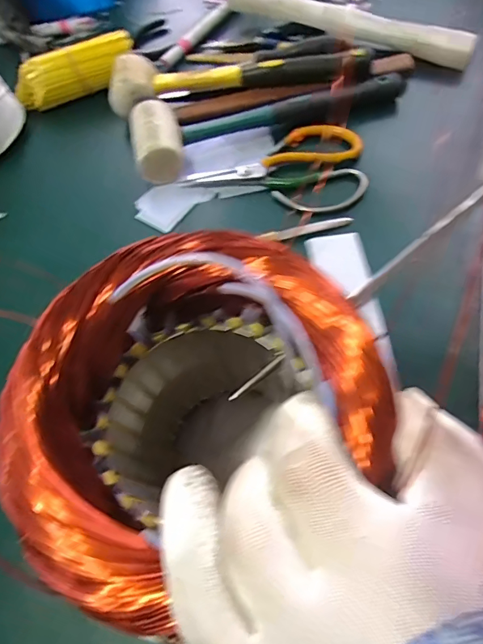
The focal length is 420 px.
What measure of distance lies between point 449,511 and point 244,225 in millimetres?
363

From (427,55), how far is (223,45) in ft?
0.794

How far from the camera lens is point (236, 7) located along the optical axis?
0.540 meters

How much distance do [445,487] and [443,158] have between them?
0.430 meters

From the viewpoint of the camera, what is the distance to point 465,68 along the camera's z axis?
0.471 m

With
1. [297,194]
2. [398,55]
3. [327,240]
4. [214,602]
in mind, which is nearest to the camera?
[214,602]

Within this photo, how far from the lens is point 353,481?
11.3 centimetres

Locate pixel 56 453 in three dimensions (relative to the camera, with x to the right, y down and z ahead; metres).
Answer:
(-0.060, 0.043, 0.138)

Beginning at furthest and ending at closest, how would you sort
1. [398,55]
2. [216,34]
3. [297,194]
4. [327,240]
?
[216,34], [398,55], [297,194], [327,240]

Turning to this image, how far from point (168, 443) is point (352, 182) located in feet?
0.985

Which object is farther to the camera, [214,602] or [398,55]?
[398,55]

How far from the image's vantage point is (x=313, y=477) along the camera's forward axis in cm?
11.2

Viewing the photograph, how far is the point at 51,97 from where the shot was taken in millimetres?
526

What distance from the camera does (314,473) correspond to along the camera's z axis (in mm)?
112

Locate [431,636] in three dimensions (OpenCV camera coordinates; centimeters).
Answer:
(4.4, 7.3, 9.5)

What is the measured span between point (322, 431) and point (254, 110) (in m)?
0.414

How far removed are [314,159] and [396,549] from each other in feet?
1.298

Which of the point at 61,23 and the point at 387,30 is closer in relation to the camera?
the point at 387,30

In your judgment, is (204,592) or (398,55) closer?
(204,592)

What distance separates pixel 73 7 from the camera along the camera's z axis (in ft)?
2.041

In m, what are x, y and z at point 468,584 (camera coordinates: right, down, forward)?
(0.052, 0.061, 0.096)

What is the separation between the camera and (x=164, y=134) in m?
0.423

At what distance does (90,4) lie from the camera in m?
0.621
